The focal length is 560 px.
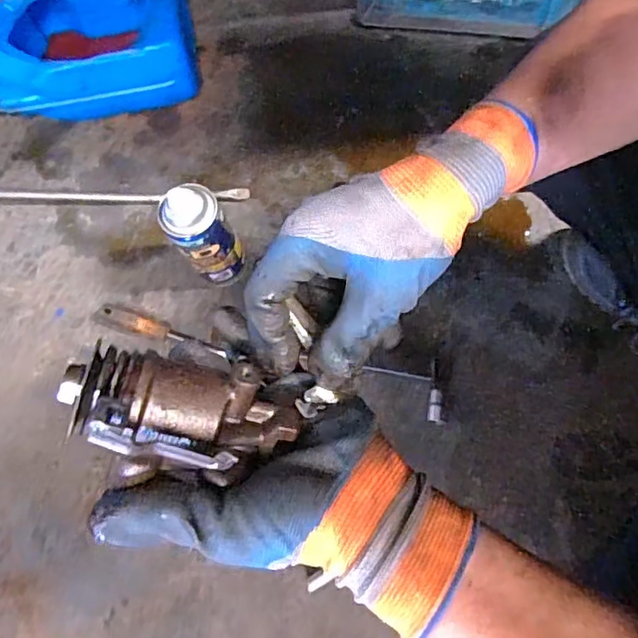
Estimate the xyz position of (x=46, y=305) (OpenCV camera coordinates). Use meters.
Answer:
(-0.345, -0.020, 0.730)

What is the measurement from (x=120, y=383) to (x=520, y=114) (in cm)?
24.1

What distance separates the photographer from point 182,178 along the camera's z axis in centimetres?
77.1

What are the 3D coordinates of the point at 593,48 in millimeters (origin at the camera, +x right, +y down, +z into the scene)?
(155, -152, 292)

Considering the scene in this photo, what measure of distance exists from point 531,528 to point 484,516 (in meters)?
0.051

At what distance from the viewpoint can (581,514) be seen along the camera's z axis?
0.617 meters

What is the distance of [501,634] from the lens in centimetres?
25.1

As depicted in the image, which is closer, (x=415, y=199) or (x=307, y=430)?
(x=415, y=199)

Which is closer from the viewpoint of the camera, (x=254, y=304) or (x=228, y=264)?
(x=254, y=304)

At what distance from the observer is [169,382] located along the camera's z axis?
0.274m

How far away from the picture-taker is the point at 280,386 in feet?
1.055

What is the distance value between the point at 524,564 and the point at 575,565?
1.279 ft

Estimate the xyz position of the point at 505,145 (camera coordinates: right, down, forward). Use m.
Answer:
(0.097, -0.090, 0.277)

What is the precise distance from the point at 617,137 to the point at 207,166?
1.857 ft

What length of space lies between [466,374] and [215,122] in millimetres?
496

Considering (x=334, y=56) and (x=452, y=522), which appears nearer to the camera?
(x=452, y=522)

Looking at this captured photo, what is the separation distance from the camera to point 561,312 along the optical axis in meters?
0.685

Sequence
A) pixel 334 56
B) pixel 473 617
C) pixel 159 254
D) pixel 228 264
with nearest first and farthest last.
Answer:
pixel 473 617, pixel 228 264, pixel 159 254, pixel 334 56

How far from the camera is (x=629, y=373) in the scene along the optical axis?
25.53 inches

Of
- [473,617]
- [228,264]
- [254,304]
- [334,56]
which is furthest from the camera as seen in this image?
[334,56]

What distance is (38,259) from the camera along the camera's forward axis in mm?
750

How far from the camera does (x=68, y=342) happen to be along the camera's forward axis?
712 millimetres

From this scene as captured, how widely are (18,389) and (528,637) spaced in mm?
638
